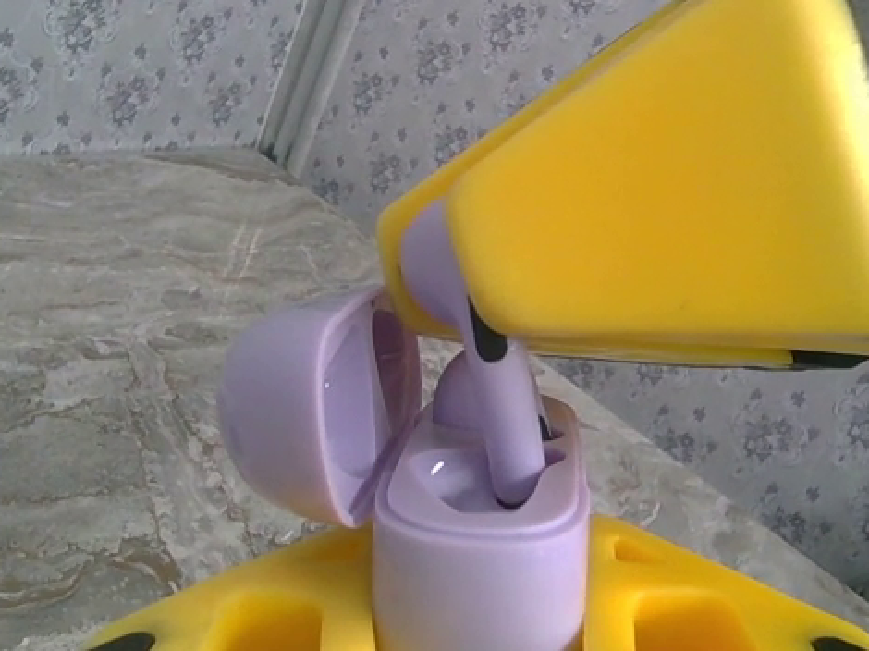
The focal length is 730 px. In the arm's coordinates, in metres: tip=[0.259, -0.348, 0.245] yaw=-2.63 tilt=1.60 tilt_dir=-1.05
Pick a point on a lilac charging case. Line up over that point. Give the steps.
Lilac charging case: at (477, 566)
Going straight down, the gripper lands at: (479, 562)
Gap right in the picture ~ -0.010 m
Gap up in the picture ~ -0.024 m
Picture right, in the arm's axes = (cos(yaw), sin(yaw)) = (cos(-2.63), sin(-2.63)) = (-0.872, -0.490)
Picture up, in the arm's axes = (-sin(yaw), cos(yaw)) = (0.490, -0.872)
Move = gap right * picture right + gap up * picture up = -0.010 * (-0.872, -0.490) + (-0.024) * (0.490, -0.872) = (-0.003, 0.026) m
Goal = tip + move = (0.259, -0.348) + (-0.003, 0.026) = (0.256, -0.322) m
Distance to move = sqrt((-0.003)**2 + 0.026**2) = 0.026 m
Lined up to begin with (within 0.02 m)? 0.026 >= 0.02, so no
